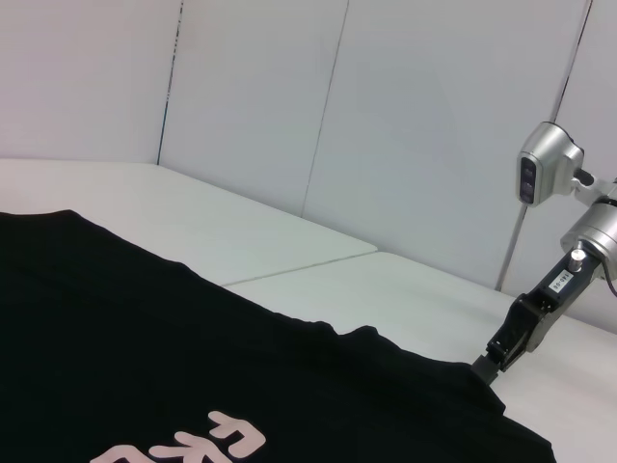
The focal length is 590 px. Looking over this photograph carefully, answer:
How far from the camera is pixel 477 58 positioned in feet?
2.989

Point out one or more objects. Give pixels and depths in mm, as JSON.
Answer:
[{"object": "shirt", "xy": [145, 338], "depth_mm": 497}]

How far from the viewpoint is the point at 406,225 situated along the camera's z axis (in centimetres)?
99.5

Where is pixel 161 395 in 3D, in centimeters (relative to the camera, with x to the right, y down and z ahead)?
(-10.0, 11.5, 42.2)

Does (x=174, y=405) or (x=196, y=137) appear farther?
(x=196, y=137)

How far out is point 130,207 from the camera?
0.890 metres

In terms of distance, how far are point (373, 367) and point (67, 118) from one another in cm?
80.2

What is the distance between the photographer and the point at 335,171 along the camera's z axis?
1.054m

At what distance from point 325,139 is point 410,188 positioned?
184 millimetres

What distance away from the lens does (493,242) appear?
92.4 cm

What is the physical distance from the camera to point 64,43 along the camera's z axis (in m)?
1.018

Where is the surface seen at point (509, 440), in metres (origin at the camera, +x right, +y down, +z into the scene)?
(0.162, 0.160, 0.463)

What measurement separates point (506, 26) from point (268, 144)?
459 millimetres

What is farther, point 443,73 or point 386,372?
point 443,73

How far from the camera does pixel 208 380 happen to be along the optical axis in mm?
455

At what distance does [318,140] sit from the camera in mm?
1068

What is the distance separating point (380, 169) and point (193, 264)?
425 mm

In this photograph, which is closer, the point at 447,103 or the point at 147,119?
the point at 447,103
